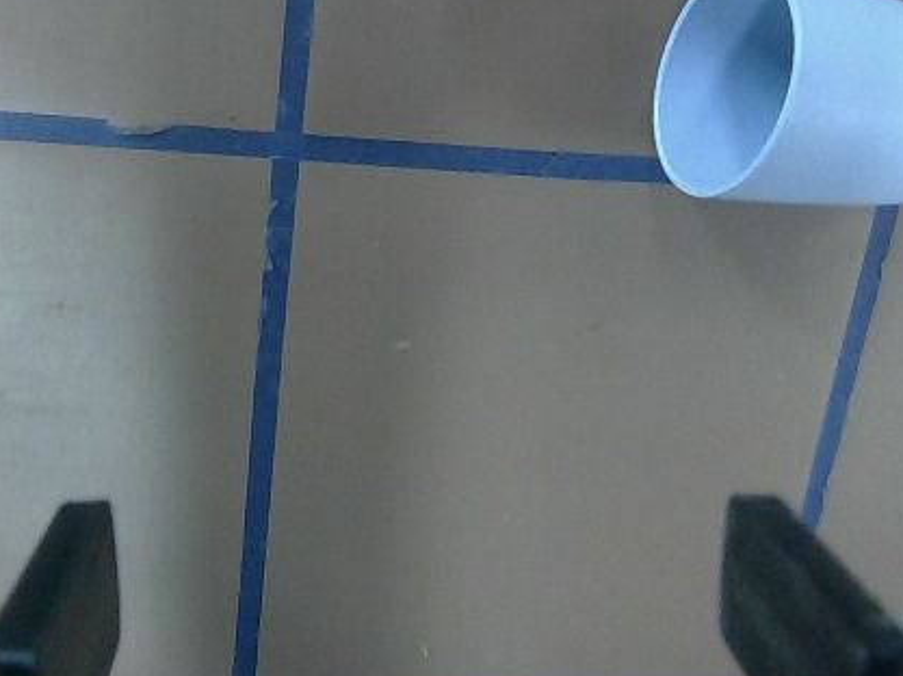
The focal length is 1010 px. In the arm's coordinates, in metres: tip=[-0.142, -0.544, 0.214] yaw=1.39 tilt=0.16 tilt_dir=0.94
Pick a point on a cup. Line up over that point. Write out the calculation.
Cup: at (806, 89)
Going straight down, the gripper lands at: (302, 222)
Error right in the picture ~ 0.147 m
Error up in the picture ~ 0.050 m
Picture right, in the arm's axes = (cos(yaw), sin(yaw)) = (cos(1.39), sin(1.39)) = (0.180, 0.984)
Picture up, in the arm's axes = (-sin(yaw), cos(yaw)) = (-0.984, 0.180)
Move = error right * picture right + error up * picture up = 0.147 * (0.180, 0.984) + 0.050 * (-0.984, 0.180) = (-0.023, 0.154) m
Target = tip + move = (-0.142, -0.544) + (-0.023, 0.154) = (-0.165, -0.390) m
Distance to move = sqrt((-0.023)**2 + 0.154**2) = 0.156 m
Lined up to begin with (within 0.02 m)? 0.156 >= 0.02, so no
